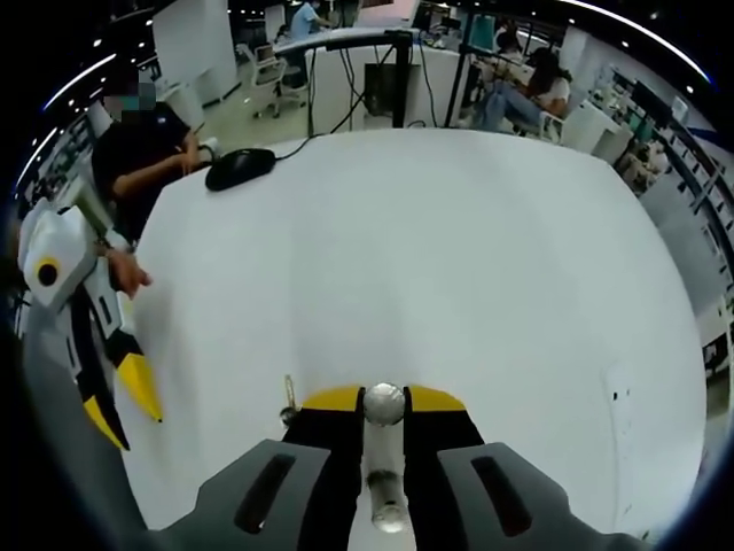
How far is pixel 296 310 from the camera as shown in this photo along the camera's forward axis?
0.199 m

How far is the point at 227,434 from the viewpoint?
142 mm

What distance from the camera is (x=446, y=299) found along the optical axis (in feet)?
0.683

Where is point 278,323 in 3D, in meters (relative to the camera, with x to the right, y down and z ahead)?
(-0.084, 0.036, 0.193)

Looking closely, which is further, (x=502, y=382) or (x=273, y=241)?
(x=273, y=241)

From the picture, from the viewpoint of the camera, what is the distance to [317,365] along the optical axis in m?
0.178

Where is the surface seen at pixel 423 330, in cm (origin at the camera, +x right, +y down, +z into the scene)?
(3.8, 4.0, 19.5)

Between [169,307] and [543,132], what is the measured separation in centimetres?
207.6

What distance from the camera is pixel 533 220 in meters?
0.264

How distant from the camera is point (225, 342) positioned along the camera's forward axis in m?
0.181

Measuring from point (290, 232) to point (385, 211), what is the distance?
104mm

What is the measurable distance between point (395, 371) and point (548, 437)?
162 mm

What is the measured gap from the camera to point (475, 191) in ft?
0.925

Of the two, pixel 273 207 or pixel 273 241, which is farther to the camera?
pixel 273 207

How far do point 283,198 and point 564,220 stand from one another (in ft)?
1.269

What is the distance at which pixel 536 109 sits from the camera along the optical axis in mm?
1103

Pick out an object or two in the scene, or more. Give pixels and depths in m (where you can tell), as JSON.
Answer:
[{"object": "back pin", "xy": [389, 503]}, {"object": "black mouse", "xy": [240, 167], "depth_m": 0.267}]

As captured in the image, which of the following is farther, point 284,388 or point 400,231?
point 400,231
